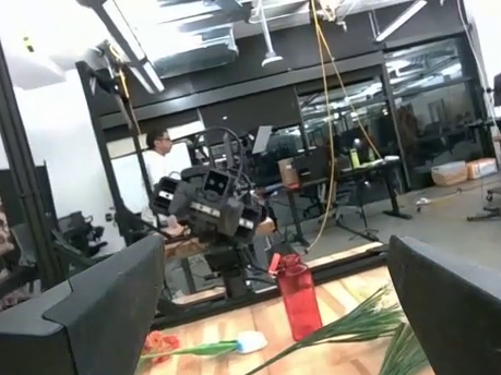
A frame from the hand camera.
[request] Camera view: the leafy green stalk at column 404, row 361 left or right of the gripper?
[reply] Right.
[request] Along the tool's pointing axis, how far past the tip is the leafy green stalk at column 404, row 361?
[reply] About 0.222 m.
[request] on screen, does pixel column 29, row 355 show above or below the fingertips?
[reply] Below.
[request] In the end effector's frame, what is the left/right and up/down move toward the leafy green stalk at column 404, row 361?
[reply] Right by 0.167 m, down by 0.273 m.
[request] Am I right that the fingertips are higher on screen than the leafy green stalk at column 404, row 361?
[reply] Yes.
